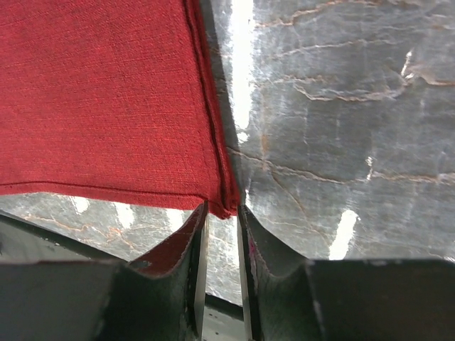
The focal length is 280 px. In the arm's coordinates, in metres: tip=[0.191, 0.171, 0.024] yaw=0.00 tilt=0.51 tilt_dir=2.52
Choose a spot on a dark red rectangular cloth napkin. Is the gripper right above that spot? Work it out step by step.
Dark red rectangular cloth napkin: pixel (111, 117)
Where the gripper would land: (228, 200)
Gap right in the picture ~ -0.076 m
Gap up in the picture ~ 0.036 m
Picture right, in the arm's axes = (cos(yaw), sin(yaw)) = (cos(0.00), sin(0.00)) = (1.000, 0.000)
Picture up, in the arm's axes = (-sin(yaw), cos(yaw)) = (0.000, 1.000)
Move = gap right * picture right + gap up * picture up = -0.076 * (1.000, 0.000) + 0.036 * (0.000, 1.000) = (-0.076, 0.036) m
New position = tip + move = (0.191, 0.171) + (-0.076, 0.036) = (0.115, 0.207) m
Distance to move = sqrt((-0.076)**2 + 0.036**2) = 0.084 m
Lined up (within 0.02 m)? 0.084 >= 0.02, so no
